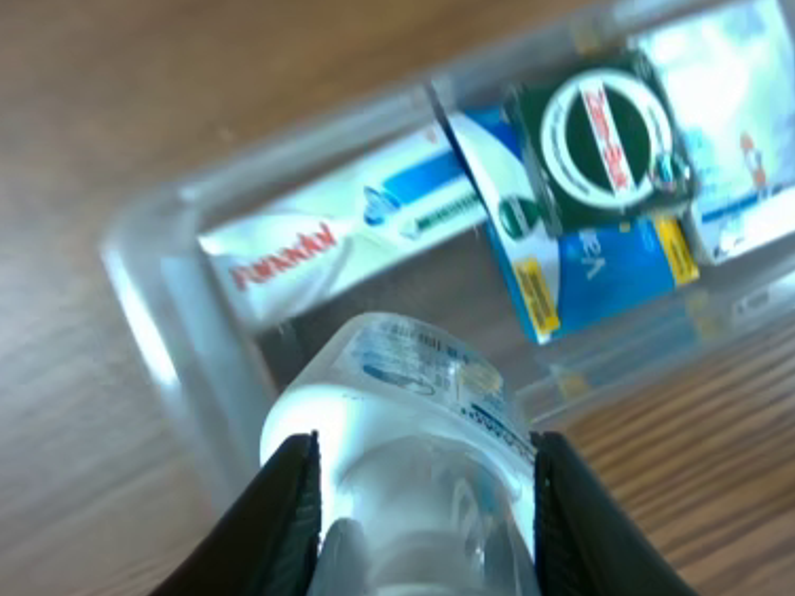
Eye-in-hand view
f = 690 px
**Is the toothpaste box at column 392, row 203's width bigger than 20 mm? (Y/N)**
Y

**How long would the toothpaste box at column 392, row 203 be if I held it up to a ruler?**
Maybe 117 mm.

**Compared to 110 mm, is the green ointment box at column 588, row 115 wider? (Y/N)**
N

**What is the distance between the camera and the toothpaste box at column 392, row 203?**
About 306 mm.

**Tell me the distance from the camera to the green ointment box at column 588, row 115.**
The camera is 287 mm from the green ointment box at column 588, row 115.

